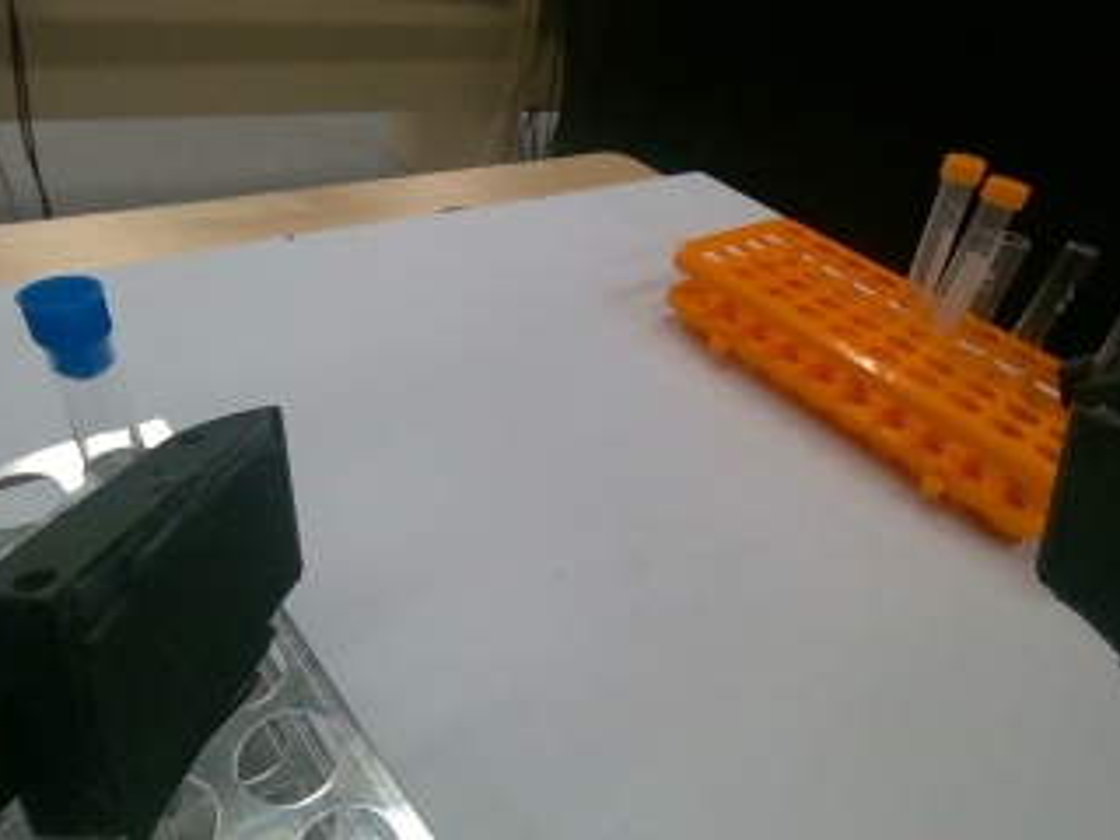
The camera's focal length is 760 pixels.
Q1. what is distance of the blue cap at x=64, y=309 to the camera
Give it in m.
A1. 0.159m

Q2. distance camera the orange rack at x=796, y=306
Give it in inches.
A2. 16.1in

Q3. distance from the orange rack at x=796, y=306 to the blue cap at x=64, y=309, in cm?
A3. 33.7cm

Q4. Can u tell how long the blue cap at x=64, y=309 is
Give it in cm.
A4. 2.3cm

